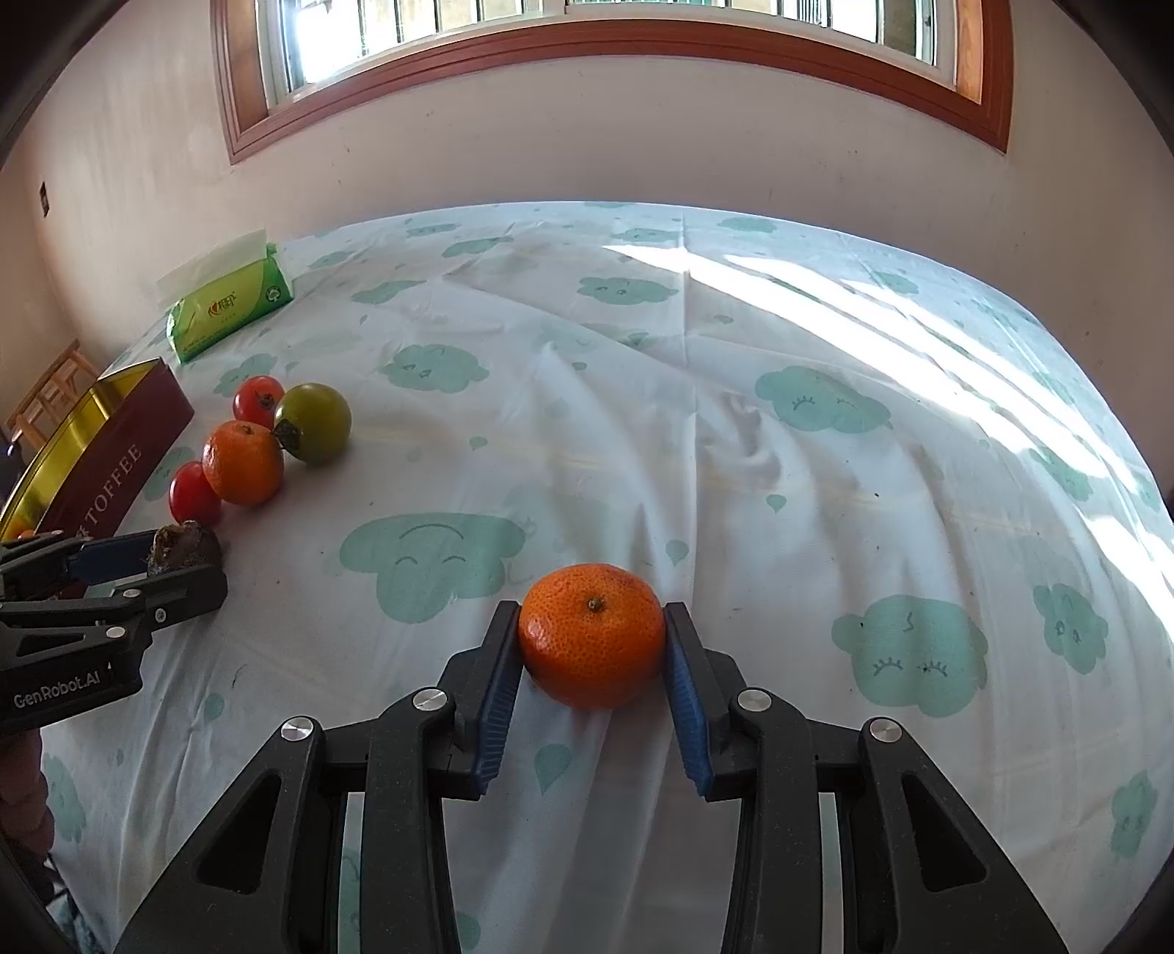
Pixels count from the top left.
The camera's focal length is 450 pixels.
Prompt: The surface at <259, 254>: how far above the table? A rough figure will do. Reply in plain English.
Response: The surface at <259, 254> is 6 centimetres above the table.

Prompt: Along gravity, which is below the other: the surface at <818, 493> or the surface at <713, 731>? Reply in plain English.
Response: Of the surface at <818, 493> and the surface at <713, 731>, the surface at <818, 493> is lower.

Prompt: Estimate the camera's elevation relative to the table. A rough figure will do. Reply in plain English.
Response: The lens's height over the table is 12 centimetres.

